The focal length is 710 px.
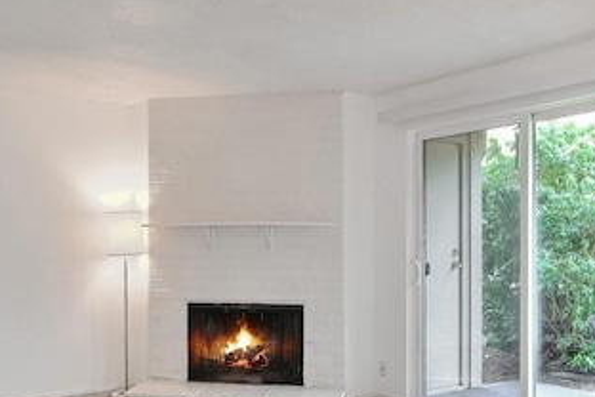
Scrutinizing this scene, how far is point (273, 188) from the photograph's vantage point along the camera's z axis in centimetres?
534

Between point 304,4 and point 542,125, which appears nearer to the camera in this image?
point 304,4

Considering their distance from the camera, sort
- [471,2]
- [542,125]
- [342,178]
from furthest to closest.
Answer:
[342,178], [542,125], [471,2]

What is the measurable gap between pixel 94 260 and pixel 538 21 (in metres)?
3.61

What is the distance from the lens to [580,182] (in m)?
4.26

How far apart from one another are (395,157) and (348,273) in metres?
0.93

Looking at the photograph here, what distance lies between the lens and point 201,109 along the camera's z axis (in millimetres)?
5454

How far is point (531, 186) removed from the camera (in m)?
4.43

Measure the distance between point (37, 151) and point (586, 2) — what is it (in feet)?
12.5

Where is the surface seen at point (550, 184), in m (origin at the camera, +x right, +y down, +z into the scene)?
(1.55, -0.08, 4.41)

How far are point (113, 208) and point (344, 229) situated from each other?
182 centimetres

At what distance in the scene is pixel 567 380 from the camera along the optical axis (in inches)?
169

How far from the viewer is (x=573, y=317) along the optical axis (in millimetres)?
4258

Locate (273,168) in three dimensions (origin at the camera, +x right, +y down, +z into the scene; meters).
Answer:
(-0.18, -0.21, 5.34)

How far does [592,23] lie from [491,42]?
21.5 inches

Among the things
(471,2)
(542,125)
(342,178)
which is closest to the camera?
(471,2)

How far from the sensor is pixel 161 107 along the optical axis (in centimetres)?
551

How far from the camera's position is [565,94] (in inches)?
164

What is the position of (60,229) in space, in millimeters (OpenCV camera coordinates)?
(-1791, 242, 5339)

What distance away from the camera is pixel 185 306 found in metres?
5.40

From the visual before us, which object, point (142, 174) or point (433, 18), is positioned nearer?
point (433, 18)

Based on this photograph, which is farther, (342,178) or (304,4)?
(342,178)

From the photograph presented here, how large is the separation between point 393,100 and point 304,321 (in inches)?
69.5
